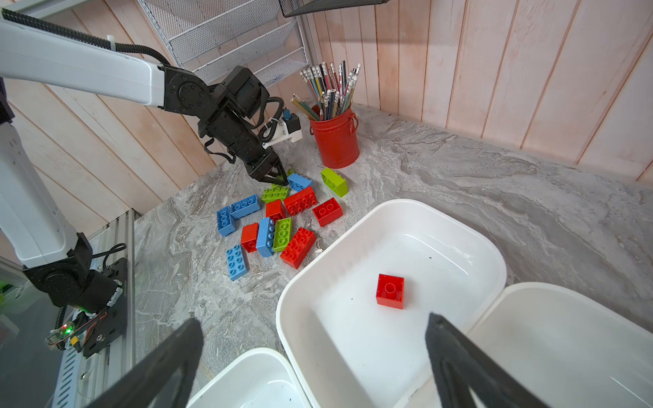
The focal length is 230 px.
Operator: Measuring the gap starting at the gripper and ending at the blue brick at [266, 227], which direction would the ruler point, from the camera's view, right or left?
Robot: left
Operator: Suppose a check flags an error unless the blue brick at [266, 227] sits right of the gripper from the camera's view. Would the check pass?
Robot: no
